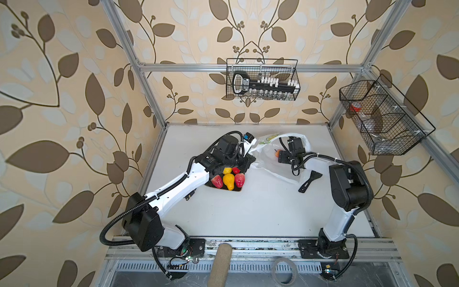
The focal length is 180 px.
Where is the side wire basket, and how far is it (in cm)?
(389, 124), 74.1 cm
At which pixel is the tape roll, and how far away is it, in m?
(294, 268), 0.697 m
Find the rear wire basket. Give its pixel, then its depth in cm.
(242, 82), 85.0 cm
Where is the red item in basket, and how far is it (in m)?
(355, 107), 0.892 m
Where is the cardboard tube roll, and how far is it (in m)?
(220, 268), 0.679 m
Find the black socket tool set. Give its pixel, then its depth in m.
(271, 87), 0.838 m
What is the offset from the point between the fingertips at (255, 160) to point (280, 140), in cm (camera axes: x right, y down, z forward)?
12.2, -8.5, 5.5
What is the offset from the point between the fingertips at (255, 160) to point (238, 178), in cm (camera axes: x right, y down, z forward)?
-7.3, 10.9, 14.5
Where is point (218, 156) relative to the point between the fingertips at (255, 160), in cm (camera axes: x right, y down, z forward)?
-14.2, -3.1, -16.8
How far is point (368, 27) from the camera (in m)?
0.800
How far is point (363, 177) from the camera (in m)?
0.526
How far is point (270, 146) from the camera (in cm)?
108.9
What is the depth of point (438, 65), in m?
0.606
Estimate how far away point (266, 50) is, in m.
0.885
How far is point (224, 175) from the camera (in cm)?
92.6
